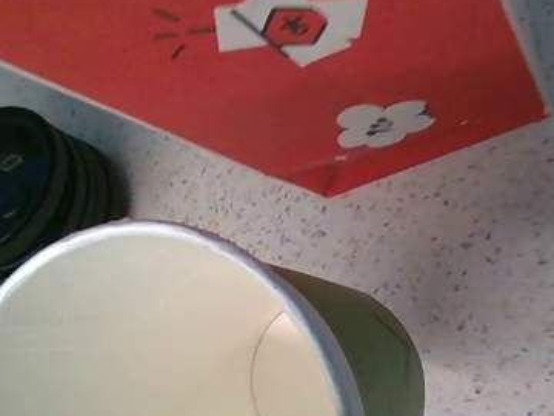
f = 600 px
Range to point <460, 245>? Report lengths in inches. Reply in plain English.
Point <460, 245> sits about 9.9 in away.
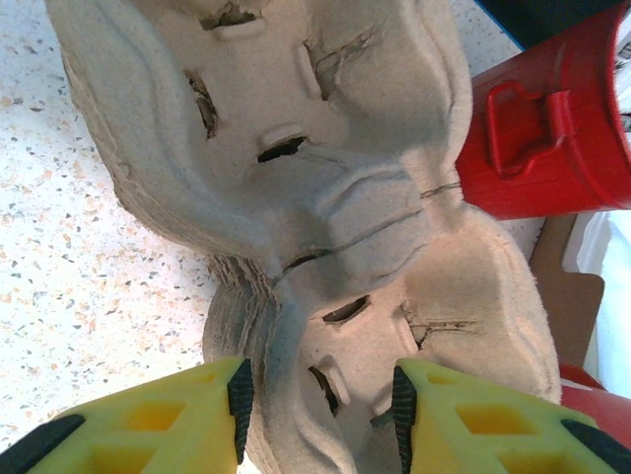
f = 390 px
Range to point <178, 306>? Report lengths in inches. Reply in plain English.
Point <178, 306> sits about 7.0 in away.
